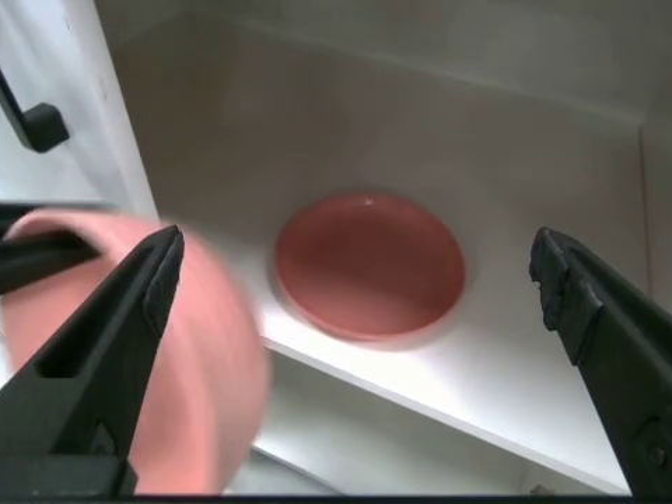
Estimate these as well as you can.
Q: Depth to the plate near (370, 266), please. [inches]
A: 14.9 inches
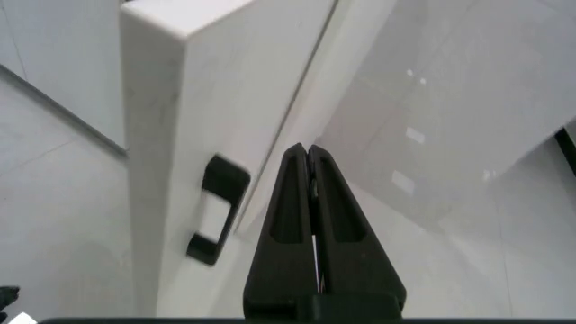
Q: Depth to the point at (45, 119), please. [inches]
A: 36.7 inches
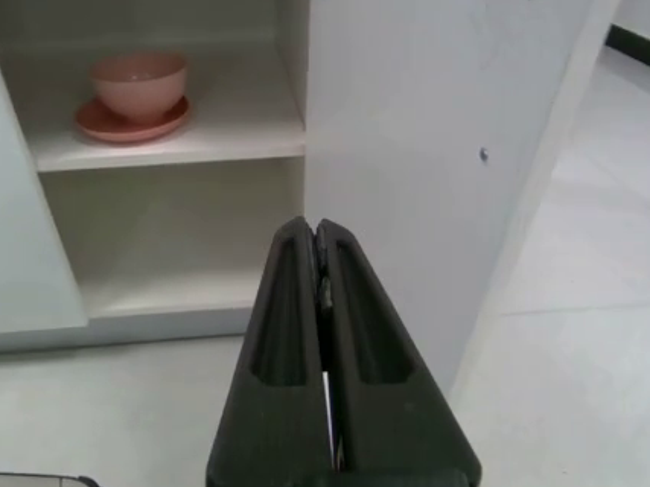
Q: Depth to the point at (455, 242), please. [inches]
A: 14.9 inches
